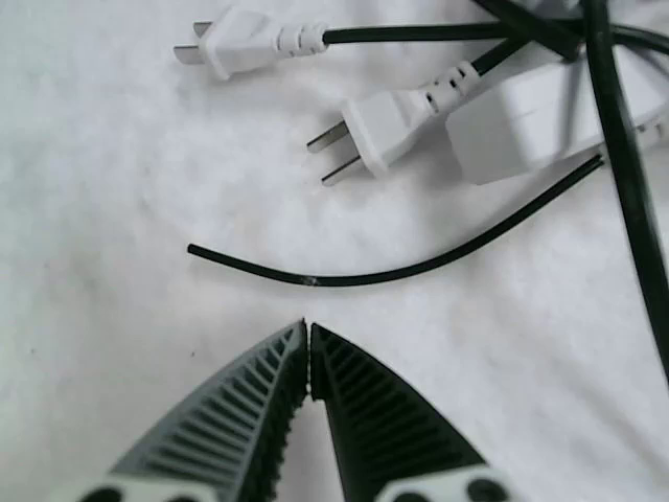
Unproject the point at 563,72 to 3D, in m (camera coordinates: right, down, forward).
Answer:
(0.050, -0.036, 0.099)

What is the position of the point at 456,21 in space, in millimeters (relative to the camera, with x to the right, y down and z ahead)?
(37, -63, 134)

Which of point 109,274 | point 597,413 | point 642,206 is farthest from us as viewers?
point 109,274

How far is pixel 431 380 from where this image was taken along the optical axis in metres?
0.128

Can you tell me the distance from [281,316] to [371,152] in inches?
2.04

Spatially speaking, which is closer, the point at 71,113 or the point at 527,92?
the point at 527,92

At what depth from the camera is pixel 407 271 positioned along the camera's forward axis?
12.8cm

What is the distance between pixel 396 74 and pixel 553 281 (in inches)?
2.79

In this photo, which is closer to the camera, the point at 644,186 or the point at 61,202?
the point at 644,186

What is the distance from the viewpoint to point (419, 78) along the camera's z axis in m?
0.134

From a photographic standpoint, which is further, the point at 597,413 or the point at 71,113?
the point at 71,113

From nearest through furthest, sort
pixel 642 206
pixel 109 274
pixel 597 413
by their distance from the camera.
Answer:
pixel 642 206, pixel 597 413, pixel 109 274

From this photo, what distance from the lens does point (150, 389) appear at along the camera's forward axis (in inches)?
5.48

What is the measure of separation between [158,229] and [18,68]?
7.5 centimetres

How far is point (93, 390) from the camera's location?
0.142 m

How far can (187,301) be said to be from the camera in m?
0.139

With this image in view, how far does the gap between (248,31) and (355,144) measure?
0.043 m

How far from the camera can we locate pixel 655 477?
0.119 meters

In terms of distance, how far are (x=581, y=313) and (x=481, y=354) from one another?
1.09 inches

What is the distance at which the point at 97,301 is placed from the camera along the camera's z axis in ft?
0.473

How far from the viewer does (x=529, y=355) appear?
0.411 ft

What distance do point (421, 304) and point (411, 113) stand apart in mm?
51

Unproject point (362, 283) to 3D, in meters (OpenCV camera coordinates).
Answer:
(0.011, 0.011, 0.130)
